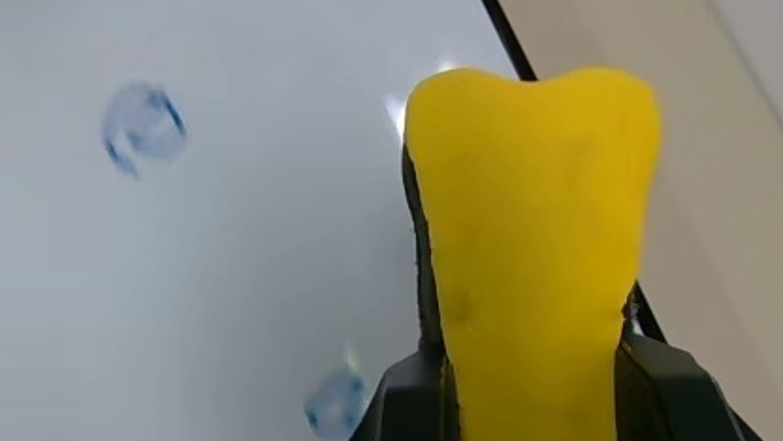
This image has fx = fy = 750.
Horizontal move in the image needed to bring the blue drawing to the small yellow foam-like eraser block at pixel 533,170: right.
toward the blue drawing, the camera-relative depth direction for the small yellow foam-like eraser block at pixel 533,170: farther
